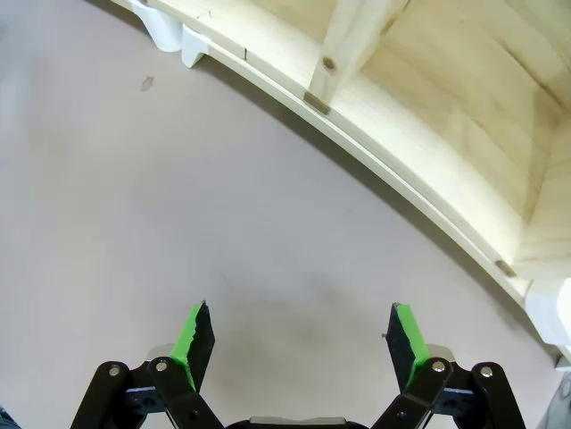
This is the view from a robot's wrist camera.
Along the camera's viewing axis, point [157, 168] is 10.0 inches out.
A string stretched from point [484, 336] to point [157, 168] would measure 13.5 inches.
The camera's distance to point [112, 92] comes out to 10.3 inches.
From the viewpoint of this photo, point [484, 336] is 10.4 inches away.
Behind point [333, 76], at a greater camera distance, sits point [119, 88], by 3.3 inches.
